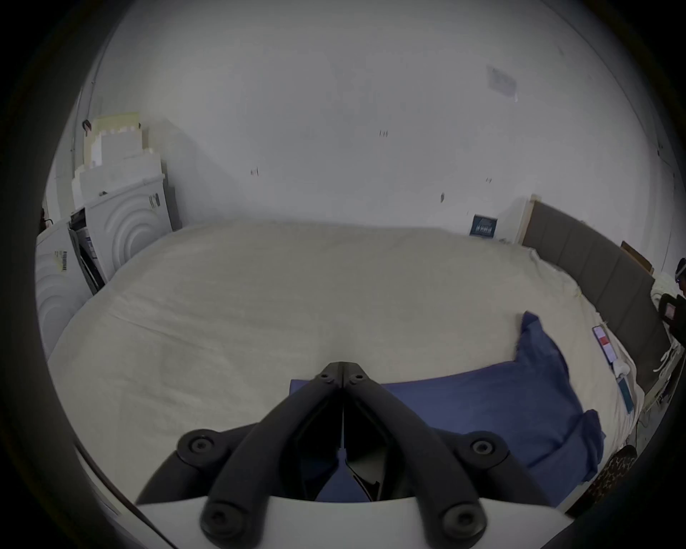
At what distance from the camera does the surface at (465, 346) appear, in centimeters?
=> ~34.5 centimeters.
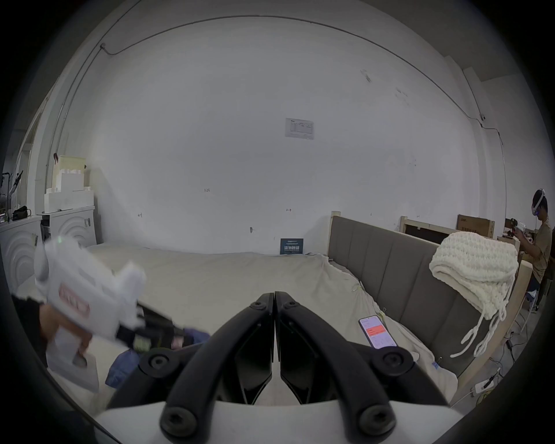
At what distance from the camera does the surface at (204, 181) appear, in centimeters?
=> ~110.5 centimeters.
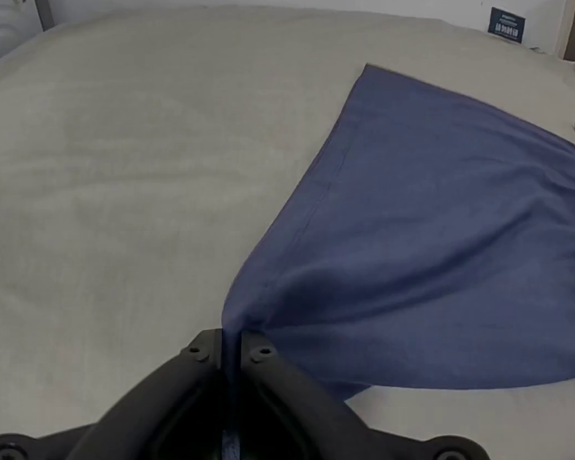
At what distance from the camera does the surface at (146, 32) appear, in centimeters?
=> ~59.5 centimeters.
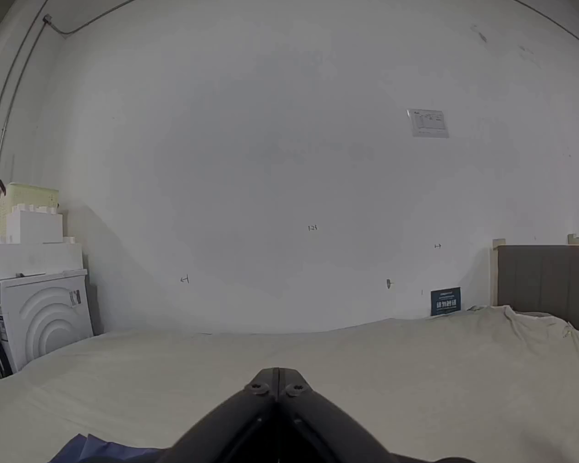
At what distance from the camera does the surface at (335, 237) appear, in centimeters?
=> ~116.9 centimeters.
